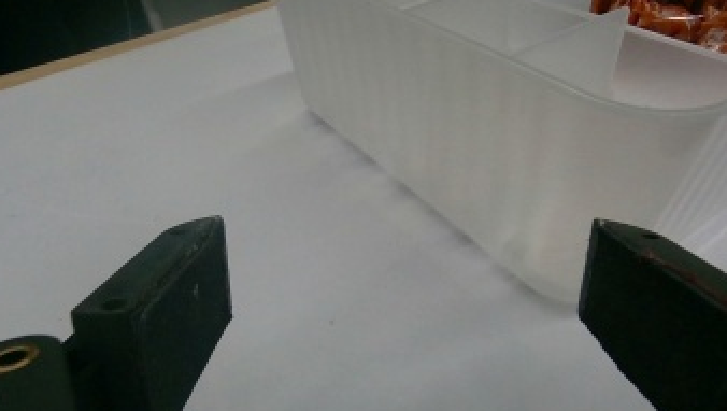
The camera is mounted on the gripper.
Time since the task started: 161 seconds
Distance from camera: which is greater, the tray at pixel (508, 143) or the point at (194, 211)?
For the tray at pixel (508, 143) versus the point at (194, 211), the deeper object is the point at (194, 211).

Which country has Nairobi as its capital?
Kenya

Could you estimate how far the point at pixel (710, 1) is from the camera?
The depth of the point at pixel (710, 1) is 33.3 cm.

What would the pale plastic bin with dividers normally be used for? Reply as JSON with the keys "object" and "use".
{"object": "plastic bin with dividers", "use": "storing and sorting small items"}

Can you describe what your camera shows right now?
My two dark gripper fingers are at the lower left and right, over a plain white surface. A translucent white plastic container with dividers stands at the upper right, with some shiny reddish-orange items in the top right corner. The surface has a light brown edge at the upper left, with a dark area beyond it.

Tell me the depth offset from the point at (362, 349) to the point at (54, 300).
In this image, the point at (54, 300) is behind the point at (362, 349) by roughly 2.7 cm.

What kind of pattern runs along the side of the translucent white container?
Its side has a pattern of vertical ridges.

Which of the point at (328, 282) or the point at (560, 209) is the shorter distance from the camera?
Of the point at (328, 282) and the point at (560, 209), the lower depth value goes to the point at (560, 209).

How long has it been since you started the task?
It has been 161 seconds since I started the task.

